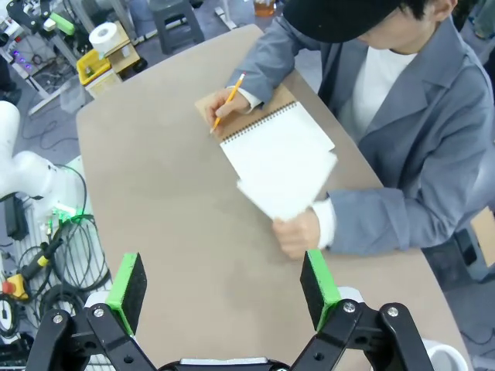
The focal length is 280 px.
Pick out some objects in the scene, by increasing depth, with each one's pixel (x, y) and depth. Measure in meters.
1. black cap: [325, 21]; 0.260 m
2. white spiral notebook: [270, 141]; 0.594 m
3. white paper roll: [105, 37]; 1.500 m
4. yellow plastic bin: [97, 76]; 1.699 m
5. cardboard box: [126, 56]; 1.754 m

